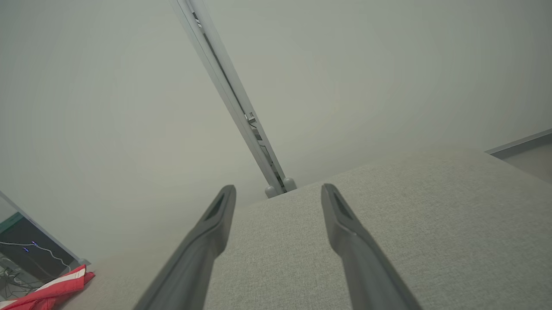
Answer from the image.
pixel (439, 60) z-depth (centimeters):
57.7
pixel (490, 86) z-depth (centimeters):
60.3
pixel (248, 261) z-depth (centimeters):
32.1
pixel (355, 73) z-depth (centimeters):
60.1
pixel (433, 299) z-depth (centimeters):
19.0
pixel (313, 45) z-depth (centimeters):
57.2
